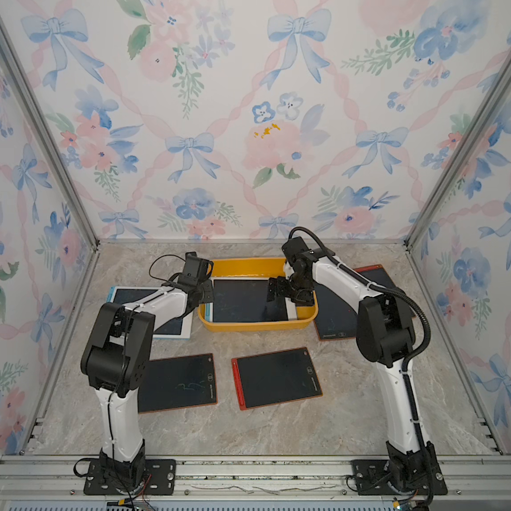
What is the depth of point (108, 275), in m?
1.13
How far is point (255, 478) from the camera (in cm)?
76.9
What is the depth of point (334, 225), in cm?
122.1
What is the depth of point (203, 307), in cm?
102.0
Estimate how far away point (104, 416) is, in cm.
58.7
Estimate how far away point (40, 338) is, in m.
0.94
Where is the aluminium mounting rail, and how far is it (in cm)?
(200, 479), 76.8 cm
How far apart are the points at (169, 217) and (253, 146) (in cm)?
39.3
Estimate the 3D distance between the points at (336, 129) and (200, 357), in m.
0.76
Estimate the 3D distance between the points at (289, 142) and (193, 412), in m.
0.80
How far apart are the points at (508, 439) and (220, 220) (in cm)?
102.1
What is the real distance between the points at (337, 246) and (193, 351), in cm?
64.8
